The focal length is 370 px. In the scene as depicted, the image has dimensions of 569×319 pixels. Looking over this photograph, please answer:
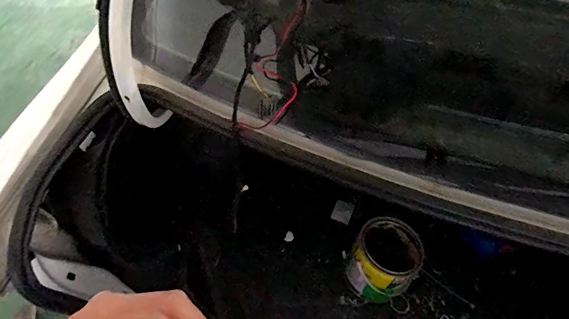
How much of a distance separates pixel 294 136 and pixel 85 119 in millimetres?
333

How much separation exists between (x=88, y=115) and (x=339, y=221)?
728 millimetres

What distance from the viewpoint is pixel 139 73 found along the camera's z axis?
2.039ft

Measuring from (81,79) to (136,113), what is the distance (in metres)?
0.119

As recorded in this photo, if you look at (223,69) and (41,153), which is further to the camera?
(223,69)

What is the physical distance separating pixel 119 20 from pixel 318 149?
316 mm

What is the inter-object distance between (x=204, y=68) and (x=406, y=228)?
2.000 ft

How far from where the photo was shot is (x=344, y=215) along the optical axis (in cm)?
108.1

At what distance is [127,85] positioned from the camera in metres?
0.532

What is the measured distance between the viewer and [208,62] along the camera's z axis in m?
0.660

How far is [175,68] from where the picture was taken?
0.652 m

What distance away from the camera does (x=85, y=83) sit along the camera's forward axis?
60.3cm

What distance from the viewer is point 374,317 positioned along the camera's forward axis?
0.902 m

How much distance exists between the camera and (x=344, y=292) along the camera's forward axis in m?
0.956

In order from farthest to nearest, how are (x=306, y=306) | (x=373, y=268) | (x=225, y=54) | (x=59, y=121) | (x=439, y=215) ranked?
(x=306, y=306)
(x=373, y=268)
(x=225, y=54)
(x=59, y=121)
(x=439, y=215)

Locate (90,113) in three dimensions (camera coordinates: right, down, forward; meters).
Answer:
(-0.301, -0.071, 0.575)

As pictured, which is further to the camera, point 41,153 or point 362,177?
point 41,153

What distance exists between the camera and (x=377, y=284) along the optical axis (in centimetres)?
83.7

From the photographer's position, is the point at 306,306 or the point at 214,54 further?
the point at 306,306

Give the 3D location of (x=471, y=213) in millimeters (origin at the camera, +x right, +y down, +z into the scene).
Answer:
(213, 61, 415)

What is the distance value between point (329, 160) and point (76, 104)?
1.384ft

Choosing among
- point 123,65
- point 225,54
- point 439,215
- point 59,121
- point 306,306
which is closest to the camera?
point 439,215

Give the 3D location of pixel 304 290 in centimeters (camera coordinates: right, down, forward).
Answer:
(5.5, 35.0, 98.1)
